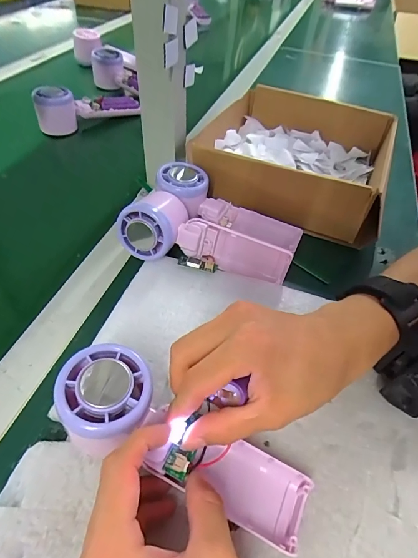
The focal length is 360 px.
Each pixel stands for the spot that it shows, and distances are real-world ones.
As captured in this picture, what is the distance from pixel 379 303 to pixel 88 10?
1.280 m

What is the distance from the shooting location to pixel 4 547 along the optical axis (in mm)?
200

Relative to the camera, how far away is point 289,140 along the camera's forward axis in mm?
500

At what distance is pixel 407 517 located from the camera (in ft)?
0.720

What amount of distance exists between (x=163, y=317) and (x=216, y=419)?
4.90 inches

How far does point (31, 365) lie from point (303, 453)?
21.6 centimetres

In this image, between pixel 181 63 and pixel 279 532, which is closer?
pixel 279 532

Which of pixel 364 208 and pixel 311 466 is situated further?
pixel 364 208

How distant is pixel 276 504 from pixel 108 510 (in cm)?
11.1

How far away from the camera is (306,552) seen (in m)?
0.207

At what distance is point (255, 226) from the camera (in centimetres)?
39.8

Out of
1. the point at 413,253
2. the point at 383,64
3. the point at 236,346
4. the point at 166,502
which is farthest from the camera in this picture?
the point at 383,64

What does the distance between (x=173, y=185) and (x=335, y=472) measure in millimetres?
285

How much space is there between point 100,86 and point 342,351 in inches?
26.30

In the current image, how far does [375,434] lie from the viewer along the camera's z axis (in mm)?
255

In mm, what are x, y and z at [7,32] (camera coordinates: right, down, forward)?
(-540, -659, 953)

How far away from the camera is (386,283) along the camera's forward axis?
0.853 feet

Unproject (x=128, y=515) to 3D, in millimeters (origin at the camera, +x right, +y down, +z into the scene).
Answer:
(-36, 106, 159)

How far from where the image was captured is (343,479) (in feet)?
0.766

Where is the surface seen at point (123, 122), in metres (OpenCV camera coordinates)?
(-0.139, -0.255, 0.581)

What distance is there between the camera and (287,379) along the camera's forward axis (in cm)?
19.5

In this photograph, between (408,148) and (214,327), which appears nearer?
(214,327)

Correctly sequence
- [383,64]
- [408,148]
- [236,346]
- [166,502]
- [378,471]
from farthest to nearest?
[383,64], [408,148], [378,471], [166,502], [236,346]
